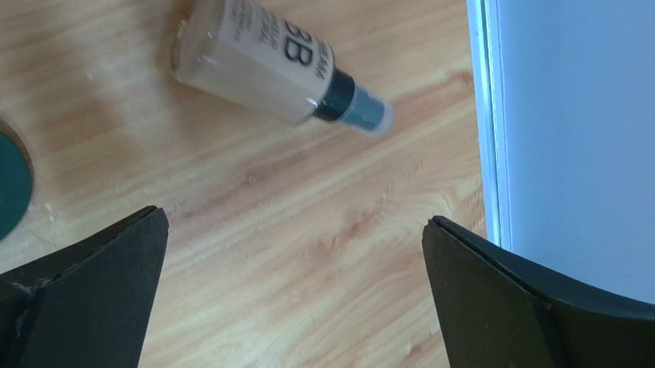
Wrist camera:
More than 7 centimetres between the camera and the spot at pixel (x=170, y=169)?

yes

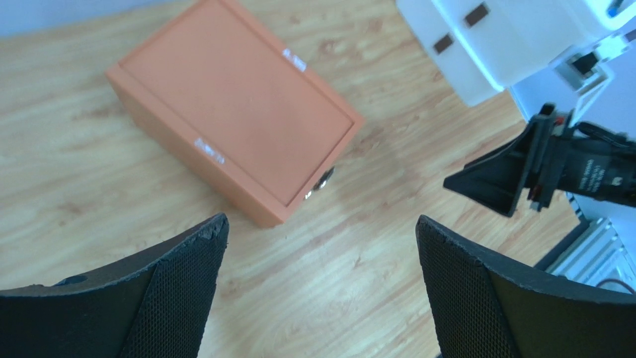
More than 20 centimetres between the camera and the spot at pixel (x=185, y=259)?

no

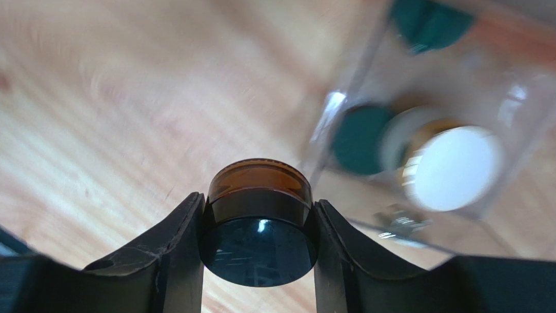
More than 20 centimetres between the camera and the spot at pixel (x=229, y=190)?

no

